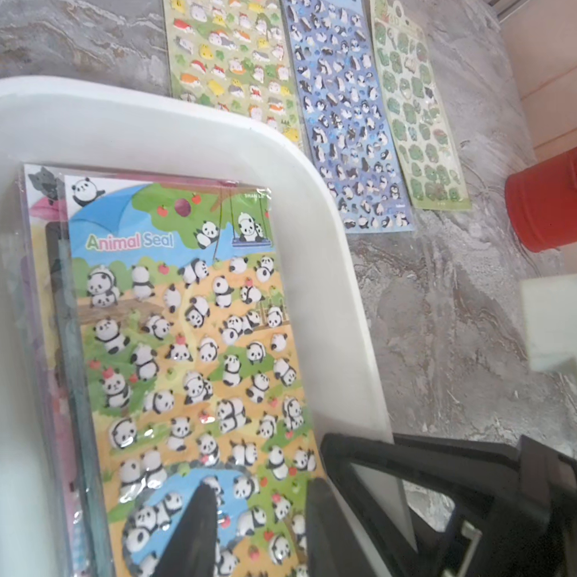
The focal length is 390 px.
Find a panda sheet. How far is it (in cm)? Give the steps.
Location: (200, 416)
Endpoints: (91, 408), (300, 376)
Size in pixels = sqrt((300 - 91)**2 + (408 - 376)**2) = 211 px
Real size ~ 8.8 cm
Distance = focal length * real size / size in pixels = 390 * 8.8 / 211 = 16.3 cm
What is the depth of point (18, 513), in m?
0.146
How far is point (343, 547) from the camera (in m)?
0.069
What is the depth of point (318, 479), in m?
0.088
